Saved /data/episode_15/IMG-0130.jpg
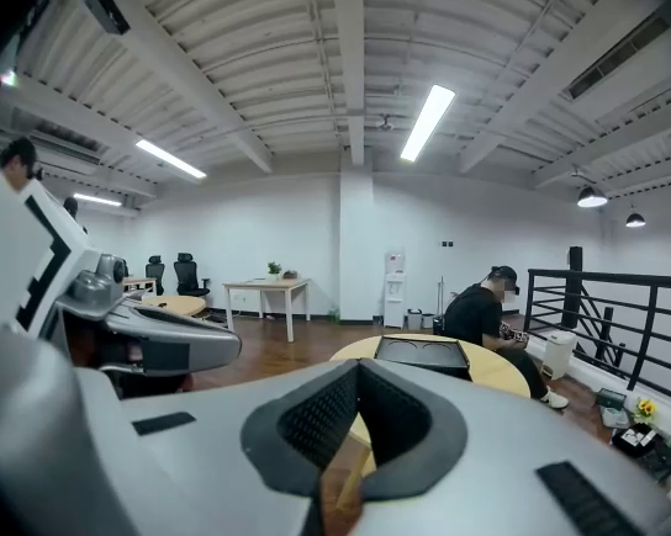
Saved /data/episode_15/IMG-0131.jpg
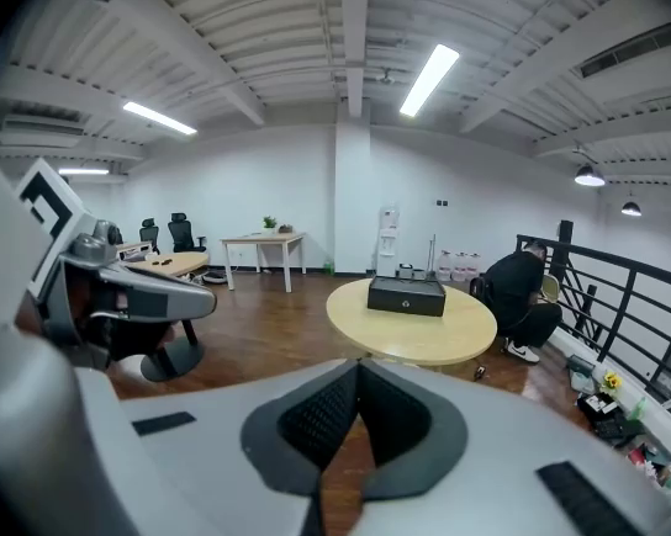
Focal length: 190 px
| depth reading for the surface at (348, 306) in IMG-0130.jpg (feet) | 10 |
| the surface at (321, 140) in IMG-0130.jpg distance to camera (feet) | 9 |
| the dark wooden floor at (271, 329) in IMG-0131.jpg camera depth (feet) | 5 |
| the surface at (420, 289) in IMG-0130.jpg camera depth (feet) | 9 |
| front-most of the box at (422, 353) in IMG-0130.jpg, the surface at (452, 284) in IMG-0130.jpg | box at (422, 353) in IMG-0130.jpg |
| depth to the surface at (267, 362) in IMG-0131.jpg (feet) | 4 |
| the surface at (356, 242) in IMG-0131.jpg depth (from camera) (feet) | 10 |
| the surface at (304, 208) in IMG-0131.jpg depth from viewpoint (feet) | 10 |
